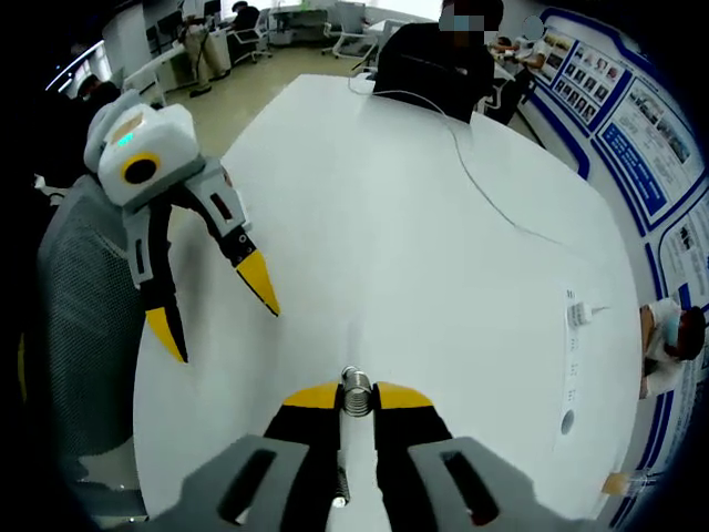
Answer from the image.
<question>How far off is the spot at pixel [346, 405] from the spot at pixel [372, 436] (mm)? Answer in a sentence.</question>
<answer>Between the spot at pixel [372, 436] and the spot at pixel [346, 405], the distance is 119 mm.</answer>
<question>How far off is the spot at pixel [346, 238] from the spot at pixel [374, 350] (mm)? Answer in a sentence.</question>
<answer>Between the spot at pixel [374, 350] and the spot at pixel [346, 238], the distance is 121 mm.</answer>
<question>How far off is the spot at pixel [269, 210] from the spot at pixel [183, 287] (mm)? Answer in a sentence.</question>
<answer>Between the spot at pixel [183, 287] and the spot at pixel [269, 210], the distance is 136 mm.</answer>
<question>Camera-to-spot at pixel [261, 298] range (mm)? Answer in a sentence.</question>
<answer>The spot at pixel [261, 298] lies at roughly 172 mm from the camera.</answer>
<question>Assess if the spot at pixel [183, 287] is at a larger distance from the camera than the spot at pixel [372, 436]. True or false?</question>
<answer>true</answer>
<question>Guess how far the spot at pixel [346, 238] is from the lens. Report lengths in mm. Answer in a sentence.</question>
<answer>The depth at the spot at pixel [346, 238] is 251 mm.</answer>
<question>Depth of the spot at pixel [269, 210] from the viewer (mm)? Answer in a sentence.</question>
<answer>The camera sees the spot at pixel [269, 210] at a depth of 254 mm.</answer>
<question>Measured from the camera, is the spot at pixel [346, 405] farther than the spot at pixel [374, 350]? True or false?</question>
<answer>false</answer>
